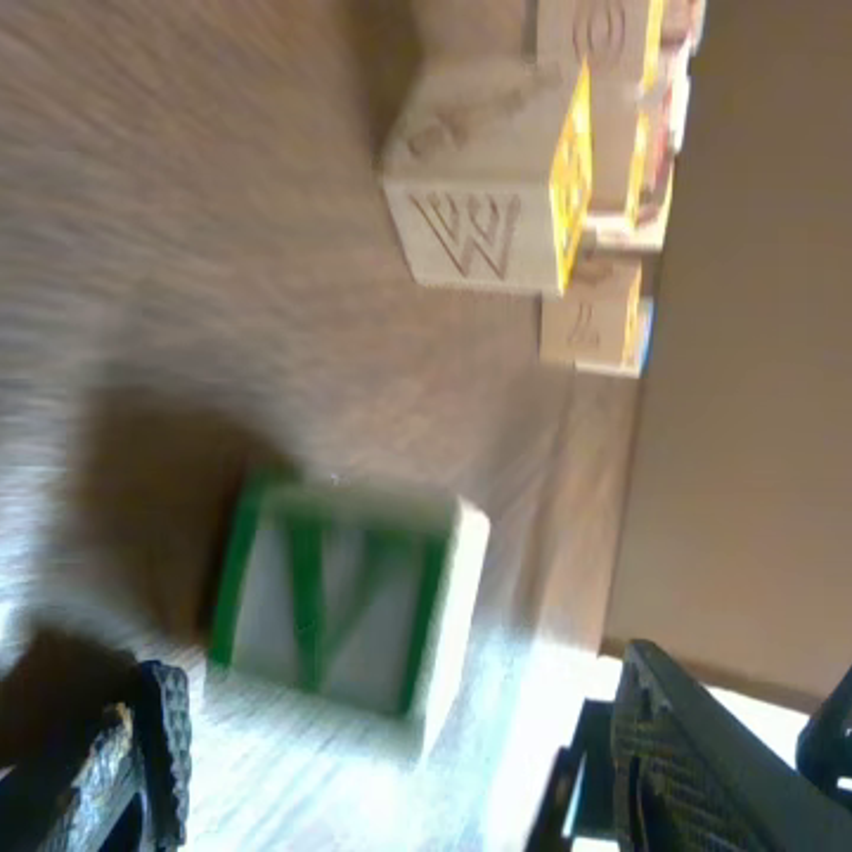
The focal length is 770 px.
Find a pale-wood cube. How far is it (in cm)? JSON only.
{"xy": [488, 166], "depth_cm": 12.8}
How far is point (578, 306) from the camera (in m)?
0.273
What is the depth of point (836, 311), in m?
0.703
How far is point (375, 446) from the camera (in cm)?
15.5
